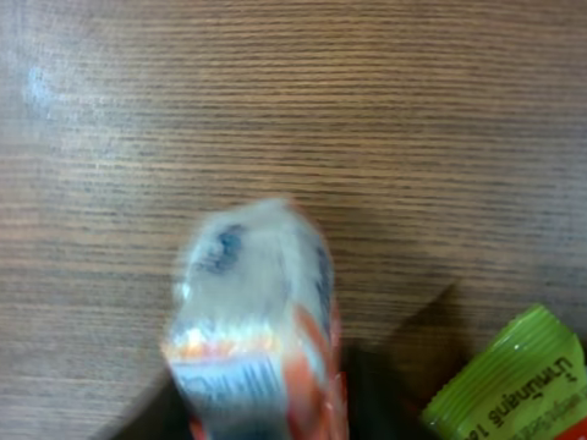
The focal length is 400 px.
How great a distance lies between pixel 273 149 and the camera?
136 mm

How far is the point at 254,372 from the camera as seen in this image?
6.7 centimetres

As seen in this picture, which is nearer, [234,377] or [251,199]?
[234,377]

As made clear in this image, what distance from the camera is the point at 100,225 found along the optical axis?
0.467ft

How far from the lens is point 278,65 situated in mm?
132

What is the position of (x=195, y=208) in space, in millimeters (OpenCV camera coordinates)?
(-35, -4, 140)

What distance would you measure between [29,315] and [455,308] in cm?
16.0

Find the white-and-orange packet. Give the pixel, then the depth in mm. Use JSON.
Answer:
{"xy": [256, 331], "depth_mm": 68}

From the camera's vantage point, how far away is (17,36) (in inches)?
5.22

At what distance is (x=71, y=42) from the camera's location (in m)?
0.132

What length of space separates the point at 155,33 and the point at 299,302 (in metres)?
0.108

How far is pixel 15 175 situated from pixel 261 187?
0.090 m

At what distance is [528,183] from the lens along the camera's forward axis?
0.135 m

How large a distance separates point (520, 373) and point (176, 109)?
0.133 meters

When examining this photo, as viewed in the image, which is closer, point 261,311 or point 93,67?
point 261,311

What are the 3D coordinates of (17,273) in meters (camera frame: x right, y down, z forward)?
(-0.105, 0.020, 0.146)

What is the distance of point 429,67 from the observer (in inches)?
5.15
